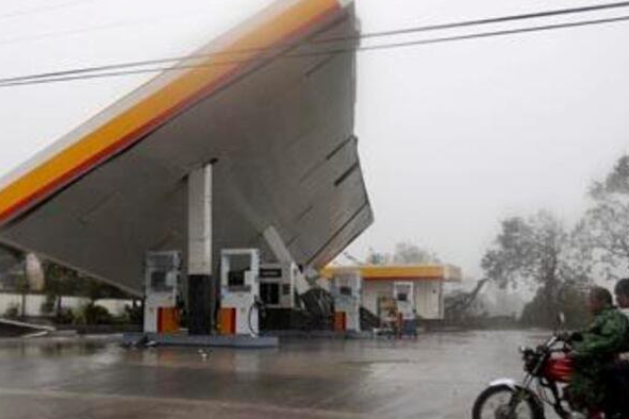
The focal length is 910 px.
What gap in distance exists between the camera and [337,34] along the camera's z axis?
21984 mm

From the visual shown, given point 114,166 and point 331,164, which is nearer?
point 114,166

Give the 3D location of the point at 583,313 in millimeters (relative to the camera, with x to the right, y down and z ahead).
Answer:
(14053, 5411, 46810)

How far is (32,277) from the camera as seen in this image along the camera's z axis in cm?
5246

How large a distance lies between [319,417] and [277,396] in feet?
6.45

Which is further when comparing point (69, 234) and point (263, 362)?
point (69, 234)

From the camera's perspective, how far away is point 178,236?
28383mm

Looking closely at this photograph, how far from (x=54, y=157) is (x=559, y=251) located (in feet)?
134

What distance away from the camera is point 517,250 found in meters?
58.1

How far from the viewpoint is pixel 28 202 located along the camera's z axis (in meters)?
21.2

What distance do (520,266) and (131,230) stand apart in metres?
36.5

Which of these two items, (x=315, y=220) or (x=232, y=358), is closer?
(x=232, y=358)

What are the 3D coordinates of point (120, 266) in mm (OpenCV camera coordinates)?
(-6021, 1774, 28377)

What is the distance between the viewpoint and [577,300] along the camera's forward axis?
50.2 metres

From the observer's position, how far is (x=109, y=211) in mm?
24774

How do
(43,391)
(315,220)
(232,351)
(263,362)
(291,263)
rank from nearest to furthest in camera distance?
(43,391), (263,362), (232,351), (291,263), (315,220)

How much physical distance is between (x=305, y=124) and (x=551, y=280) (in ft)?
103

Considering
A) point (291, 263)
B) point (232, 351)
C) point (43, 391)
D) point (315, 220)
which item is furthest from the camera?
point (315, 220)

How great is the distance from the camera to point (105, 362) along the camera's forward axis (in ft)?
56.8

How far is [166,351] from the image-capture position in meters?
21.0

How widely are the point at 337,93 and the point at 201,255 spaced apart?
710 cm

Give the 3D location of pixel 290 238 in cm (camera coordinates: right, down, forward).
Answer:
(-111, 133, 4110)

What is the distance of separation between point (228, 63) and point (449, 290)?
4632 centimetres
